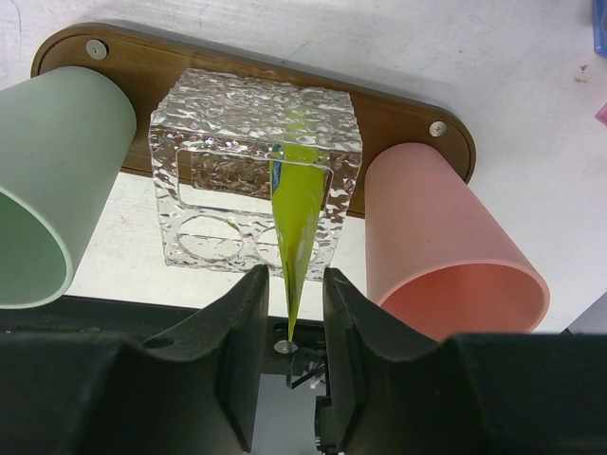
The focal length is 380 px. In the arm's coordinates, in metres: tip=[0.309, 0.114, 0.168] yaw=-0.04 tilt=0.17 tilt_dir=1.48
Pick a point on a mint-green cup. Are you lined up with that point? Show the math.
Mint-green cup: at (68, 122)
Where the gripper would land: (294, 266)
Error right in the image ≈ -0.109 m
Error up in the image ≈ 0.033 m
Image right, in the arm's axes = (cos(yaw), sin(yaw)) = (cos(-0.04), sin(-0.04)) = (0.999, -0.040)
Image up, in the arm's axes = (-sin(yaw), cos(yaw)) = (0.040, 0.999)
Move = error right × image right + error up × image up = -0.109 × (0.999, -0.040) + 0.033 × (0.040, 0.999) = (-0.108, 0.037) m
Goal = tip + move = (0.309, 0.114) + (-0.108, 0.037) = (0.201, 0.151) m
Distance to move = √((-0.108)² + 0.037²) = 0.114 m
Lined up (within 0.02 m)? 0.114 ≥ 0.02, so no
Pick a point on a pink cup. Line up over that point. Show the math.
Pink cup: at (481, 277)
Where the gripper would land: (294, 266)
Error right in the image ≈ 0.112 m
Error up in the image ≈ -0.058 m
Image right, in the arm's axes = (cos(yaw), sin(yaw)) = (cos(-0.04), sin(-0.04)) = (0.999, -0.040)
Image up, in the arm's axes = (-sin(yaw), cos(yaw)) = (0.040, 0.999)
Move = error right × image right + error up × image up = 0.112 × (0.999, -0.040) + (-0.058) × (0.040, 0.999) = (0.110, -0.062) m
Goal = tip + move = (0.309, 0.114) + (0.110, -0.062) = (0.419, 0.052) m
Distance to move = √(0.110² + (-0.062)²) = 0.126 m
Lined up before moving (within 0.02 m)? 0.126 ≥ 0.02, so no
